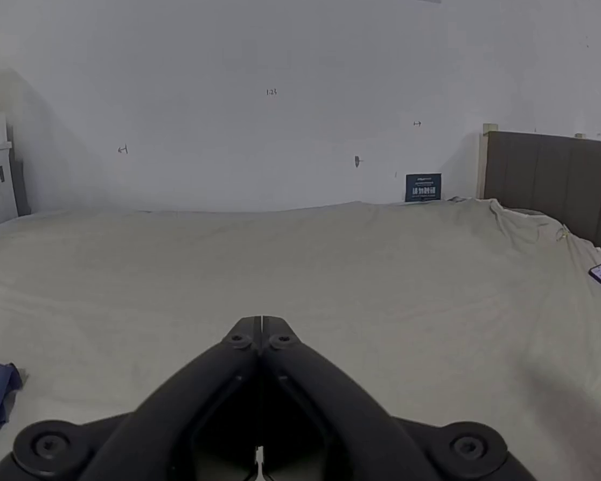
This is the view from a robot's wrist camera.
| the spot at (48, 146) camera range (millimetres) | 1047 |
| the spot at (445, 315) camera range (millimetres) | 508 |
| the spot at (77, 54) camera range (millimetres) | 915 |
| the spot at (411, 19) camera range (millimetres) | 1011 |
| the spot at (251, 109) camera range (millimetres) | 1097 |
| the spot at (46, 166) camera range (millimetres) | 1080 |
